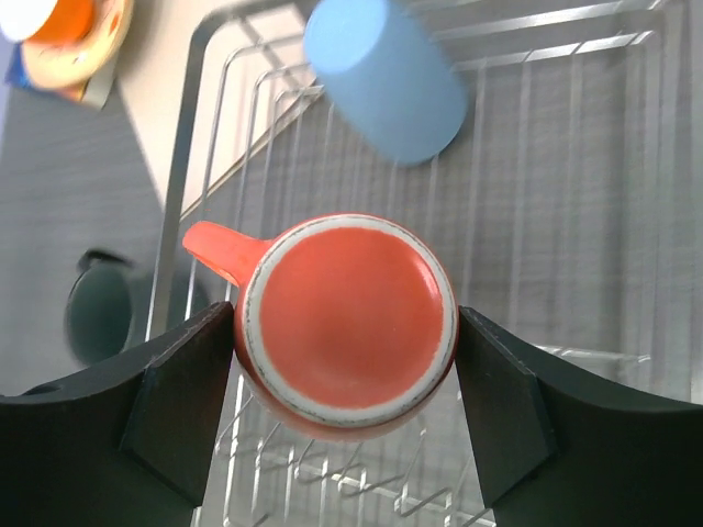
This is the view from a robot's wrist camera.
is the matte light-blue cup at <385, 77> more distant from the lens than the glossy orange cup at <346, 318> Yes
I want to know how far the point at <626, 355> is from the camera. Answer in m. 0.26 m
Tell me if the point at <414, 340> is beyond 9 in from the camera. No
